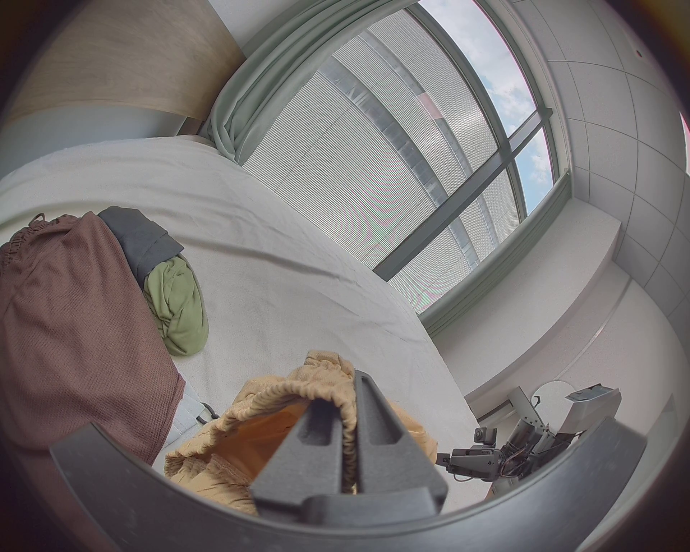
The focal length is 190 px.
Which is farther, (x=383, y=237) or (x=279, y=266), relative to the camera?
(x=383, y=237)

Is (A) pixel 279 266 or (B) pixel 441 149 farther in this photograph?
(B) pixel 441 149

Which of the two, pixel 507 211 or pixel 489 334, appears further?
pixel 489 334

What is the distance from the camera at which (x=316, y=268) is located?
2.171 feet

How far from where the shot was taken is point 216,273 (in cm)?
31.3

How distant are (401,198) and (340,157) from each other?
1.743 ft

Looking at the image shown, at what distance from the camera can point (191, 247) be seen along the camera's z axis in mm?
296

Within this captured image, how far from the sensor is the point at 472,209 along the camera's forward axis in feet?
4.348

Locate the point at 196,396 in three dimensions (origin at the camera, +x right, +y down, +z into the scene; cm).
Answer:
(-17.6, 14.4, 16.0)

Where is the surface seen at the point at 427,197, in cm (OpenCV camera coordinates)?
(64.9, -61.1, 130.3)

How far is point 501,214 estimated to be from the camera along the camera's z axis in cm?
140.6

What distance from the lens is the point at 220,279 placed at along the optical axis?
0.313 m

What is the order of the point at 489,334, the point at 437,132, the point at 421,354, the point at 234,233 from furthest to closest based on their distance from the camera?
the point at 489,334
the point at 437,132
the point at 421,354
the point at 234,233

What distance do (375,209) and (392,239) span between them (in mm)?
308

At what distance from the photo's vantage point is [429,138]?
103.4 centimetres

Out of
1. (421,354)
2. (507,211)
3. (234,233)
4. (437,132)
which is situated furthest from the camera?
(507,211)

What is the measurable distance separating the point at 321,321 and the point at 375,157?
1.093 m

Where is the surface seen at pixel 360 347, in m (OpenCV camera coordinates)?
(0.048, 0.205, 0.510)

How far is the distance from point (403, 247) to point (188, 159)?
1473 millimetres

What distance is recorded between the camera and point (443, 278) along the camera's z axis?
5.536 feet

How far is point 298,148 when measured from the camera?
3.087 feet

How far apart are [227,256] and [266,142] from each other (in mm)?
909

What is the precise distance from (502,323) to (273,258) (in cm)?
216.8
